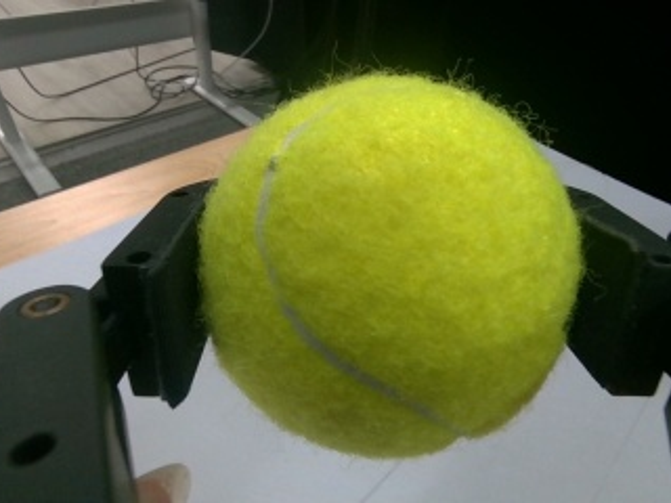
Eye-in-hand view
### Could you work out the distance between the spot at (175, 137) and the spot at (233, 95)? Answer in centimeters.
43.3 centimeters

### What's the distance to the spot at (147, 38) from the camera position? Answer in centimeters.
178.9 centimeters

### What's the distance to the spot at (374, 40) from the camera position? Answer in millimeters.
1562 millimeters

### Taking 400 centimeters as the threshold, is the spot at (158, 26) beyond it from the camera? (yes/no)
no

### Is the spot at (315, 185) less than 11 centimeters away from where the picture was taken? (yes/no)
yes

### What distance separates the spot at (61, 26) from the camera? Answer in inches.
61.4 inches

